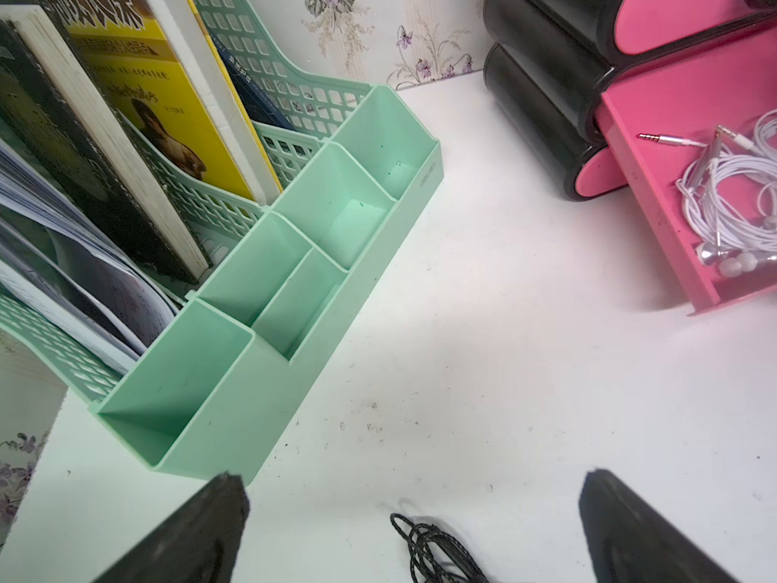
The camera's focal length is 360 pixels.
The yellow book near (170,92) is the target; the vertical direction the green organizer near (202,408) needs to travel in the image is up.
The correct sideways move for the gripper to avoid the green organizer near (202,408) is to the right.
Looking at the yellow book near (170,92), you'd find the gripper off to the right in this shot.
In terms of distance from the viewer, the yellow book near (170,92) is, compared with the green organizer near (202,408), farther.
